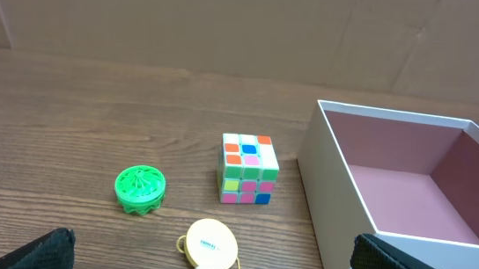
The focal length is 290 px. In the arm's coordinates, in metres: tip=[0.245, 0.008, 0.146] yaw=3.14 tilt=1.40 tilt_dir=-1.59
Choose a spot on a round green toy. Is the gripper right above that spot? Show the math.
Round green toy: at (140, 181)
Going straight down, the gripper lands: below the picture
Offset right in the picture ≈ -0.061 m
Offset up in the picture ≈ 0.160 m
Picture right, in the arm's axes = (cos(yaw), sin(yaw)) = (cos(3.14), sin(3.14)) = (-1.000, 0.002)
Picture up, in the arm's axes = (-sin(yaw), cos(yaw)) = (-0.002, -1.000)
Move = offset right × picture right + offset up × picture up = -0.061 × (-1.000, 0.002) + 0.160 × (-0.002, -1.000) = (0.061, -0.160) m
New position = tip + move = (0.245, 0.008) + (0.061, -0.160) = (0.306, -0.152) m
Distance to move = √(0.061² + (-0.160)²) = 0.171 m
Lined up (within 0.02 m)? 0.171 ≥ 0.02, so no
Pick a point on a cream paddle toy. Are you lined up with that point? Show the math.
Cream paddle toy: at (210, 243)
Going straight down, the gripper lands: below the picture
Offset right in the picture ≈ 0.014 m
Offset up in the picture ≈ 0.098 m
Picture right, in the arm's axes = (cos(yaw), sin(yaw)) = (cos(3.14), sin(3.14)) = (-1.000, 0.002)
Picture up, in the arm's axes = (-sin(yaw), cos(yaw)) = (-0.002, -1.000)
Move = offset right × picture right + offset up × picture up = 0.014 × (-1.000, 0.002) + 0.098 × (-0.002, -1.000) = (-0.014, -0.098) m
New position = tip + move = (0.245, 0.008) + (-0.014, -0.098) = (0.231, -0.090) m
Distance to move = √((-0.014)² + (-0.098)²) = 0.099 m
Lined up (within 0.02 m)? 0.099 ≥ 0.02, so no
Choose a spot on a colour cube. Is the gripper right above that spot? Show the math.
Colour cube: at (247, 164)
Going straight down, the gripper lands: below the picture
Offset right in the picture ≈ 0.046 m
Offset up in the picture ≈ 0.164 m
Picture right, in the arm's axes = (cos(yaw), sin(yaw)) = (cos(3.14), sin(3.14)) = (-1.000, 0.002)
Picture up, in the arm's axes = (-sin(yaw), cos(yaw)) = (-0.002, -1.000)
Move = offset right × picture right + offset up × picture up = 0.046 × (-1.000, 0.002) + 0.164 × (-0.002, -1.000) = (-0.046, -0.164) m
New position = tip + move = (0.245, 0.008) + (-0.046, -0.164) = (0.199, -0.156) m
Distance to move = √((-0.046)² + (-0.164)²) = 0.170 m
Lined up (within 0.02 m)? 0.170 ≥ 0.02, so no
